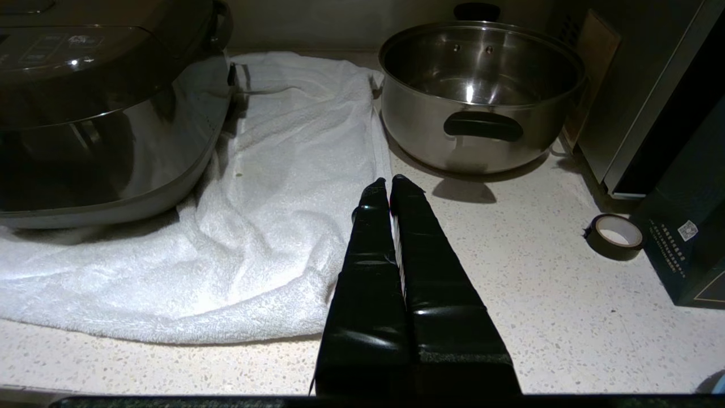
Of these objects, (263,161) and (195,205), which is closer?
(195,205)

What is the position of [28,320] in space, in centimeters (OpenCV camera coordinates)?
(-30.7, 10.5, 33.9)

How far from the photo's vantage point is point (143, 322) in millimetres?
323

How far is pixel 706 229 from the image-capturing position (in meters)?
0.328

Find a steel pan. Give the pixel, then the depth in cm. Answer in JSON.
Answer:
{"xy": [481, 90], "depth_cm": 56.2}

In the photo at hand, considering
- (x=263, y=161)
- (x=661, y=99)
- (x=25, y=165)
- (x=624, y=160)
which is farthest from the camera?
(x=263, y=161)

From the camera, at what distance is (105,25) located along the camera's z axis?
30.4cm

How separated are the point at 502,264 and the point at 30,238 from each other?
1.649ft

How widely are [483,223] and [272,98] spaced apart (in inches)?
14.94

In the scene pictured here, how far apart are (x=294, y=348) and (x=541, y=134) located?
0.353 metres

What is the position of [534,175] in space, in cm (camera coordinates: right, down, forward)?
(22.6, -4.1, 47.9)

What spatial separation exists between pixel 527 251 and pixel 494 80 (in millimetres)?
293

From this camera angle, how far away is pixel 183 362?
0.314 metres

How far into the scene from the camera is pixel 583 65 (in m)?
0.445

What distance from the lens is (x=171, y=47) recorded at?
0.344 meters

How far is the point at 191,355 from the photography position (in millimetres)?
317

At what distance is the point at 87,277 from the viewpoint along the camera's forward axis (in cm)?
35.9

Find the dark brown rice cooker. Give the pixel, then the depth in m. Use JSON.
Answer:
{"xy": [102, 102], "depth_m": 0.291}

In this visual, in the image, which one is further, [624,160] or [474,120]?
[624,160]
